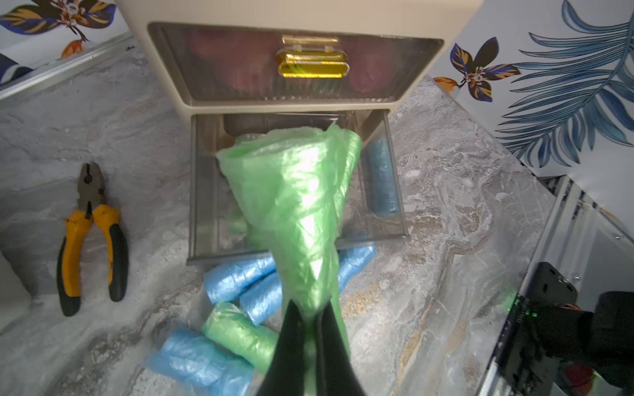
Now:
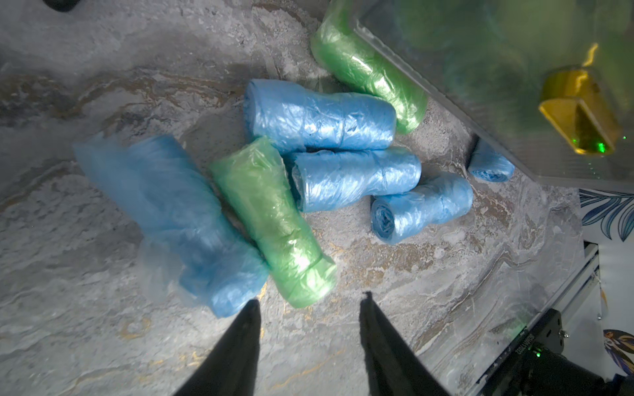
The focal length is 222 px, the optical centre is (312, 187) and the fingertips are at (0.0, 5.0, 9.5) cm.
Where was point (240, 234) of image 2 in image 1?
[230, 355]
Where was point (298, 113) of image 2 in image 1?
[229, 280]
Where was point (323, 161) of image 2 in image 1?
[254, 292]
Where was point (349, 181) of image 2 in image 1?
[272, 294]
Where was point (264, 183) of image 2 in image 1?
[225, 326]
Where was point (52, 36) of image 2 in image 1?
[120, 310]
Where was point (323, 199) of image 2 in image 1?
[262, 313]
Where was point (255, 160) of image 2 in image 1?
[216, 318]
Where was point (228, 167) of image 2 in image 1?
[206, 328]
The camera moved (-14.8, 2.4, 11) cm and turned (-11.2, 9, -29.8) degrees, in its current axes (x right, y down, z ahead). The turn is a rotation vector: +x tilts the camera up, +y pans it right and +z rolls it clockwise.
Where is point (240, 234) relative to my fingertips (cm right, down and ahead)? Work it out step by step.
Same point in image 1: (230, 355)
Lens distortion: small
Corrected for the turn = (230, 355) rotated by (11.2, -9, 29.8) degrees = (136, 241)
Parallax in x = 136 - 240 = -104 px
Pixels from centre = 136 - 312 = -176 px
Depth = (focal length * move right - pixels from centre * move ahead) / parallax = (222 * (-14.8) - (-176) * 11) / (-104) = (-3285.6 - (-1936)) / (-104) = -1349.6 / (-104) = 13.0 cm
Right of the camera: about -4.2 cm
Down from the camera: about 2.6 cm
Offset = (right, down, depth) - fingertips = (-4.2, 2.6, 13.0) - (0.0, 5.0, 9.5) = (-4.2, -2.4, 3.5) cm
Between the fingers? no
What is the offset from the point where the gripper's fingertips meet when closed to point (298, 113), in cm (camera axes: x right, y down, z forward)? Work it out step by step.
Same point in image 1: (229, 280)
Lens distortion: small
Corrected for the turn = (229, 280) rotated by (11.2, -9, 29.8) degrees = (165, 176)
Parallax in x = 165 - 298 = -133 px
Pixels from centre = 165 - 312 = -147 px
Depth = (focal length * move right - pixels from centre * move ahead) / parallax = (222 * (-14.8) - (-147) * 11) / (-133) = (-3285.6 - (-1617)) / (-133) = -1668.6 / (-133) = 12.5 cm
Right of the camera: about -0.8 cm
Down from the camera: about -3.9 cm
Offset = (right, down, depth) - fingertips = (-0.8, -3.9, 12.5) - (0.0, 5.0, 9.5) = (-0.8, -8.9, 3.0) cm
Between the fingers? no
